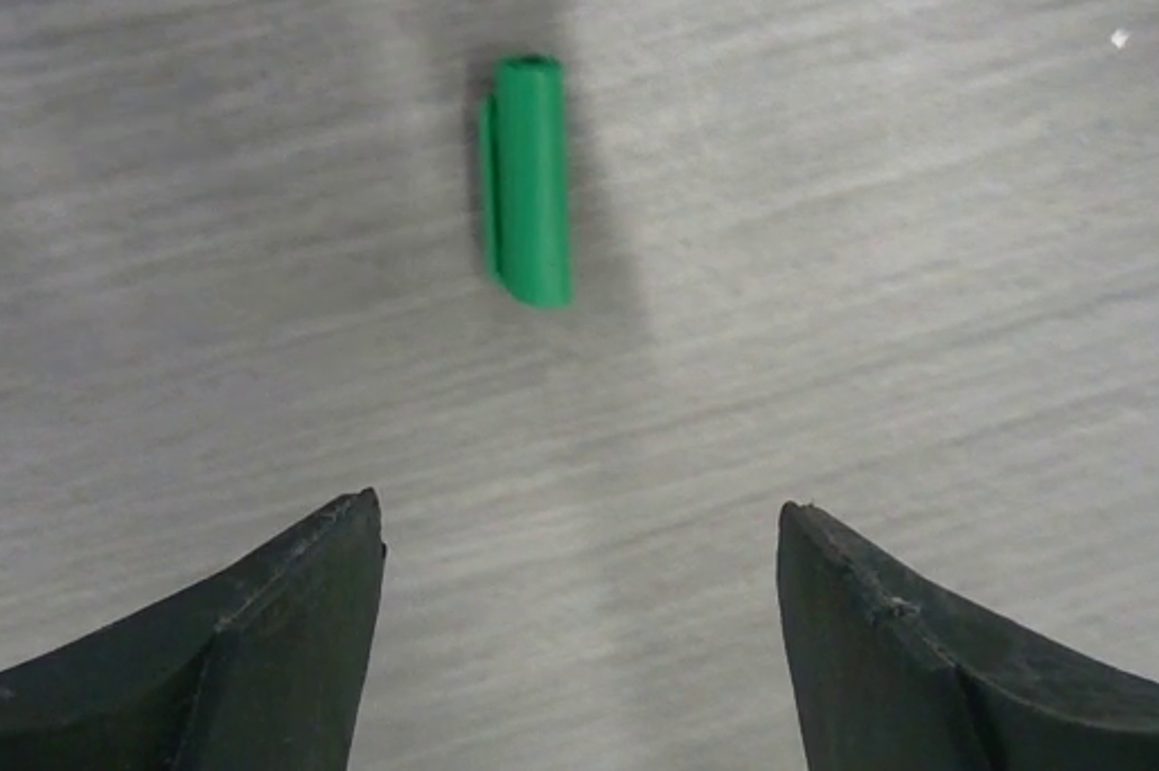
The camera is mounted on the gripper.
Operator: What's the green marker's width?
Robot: 1.5cm.
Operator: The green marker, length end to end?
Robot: 4.1cm.
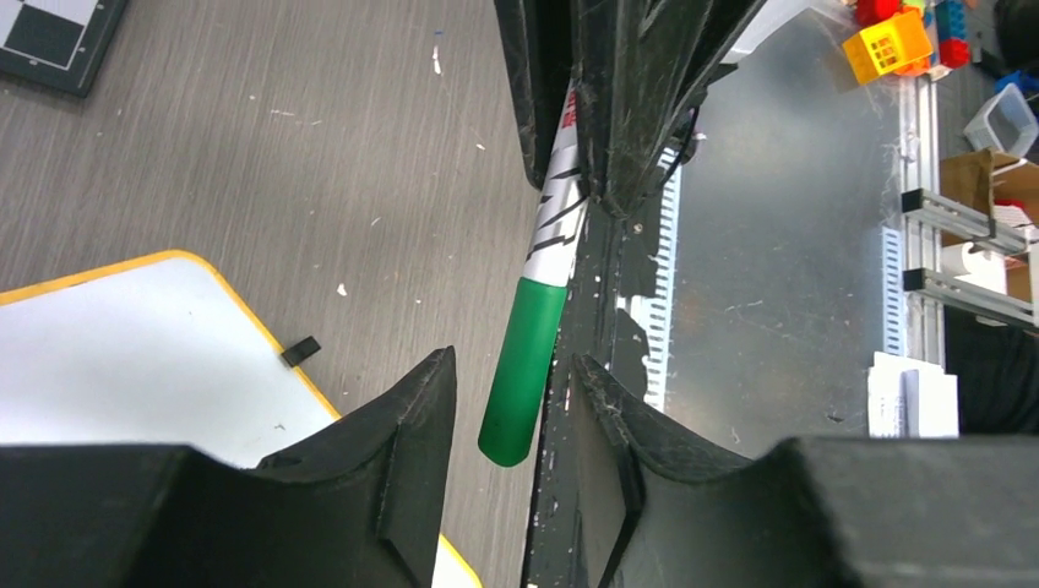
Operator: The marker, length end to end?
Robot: 7.1cm.
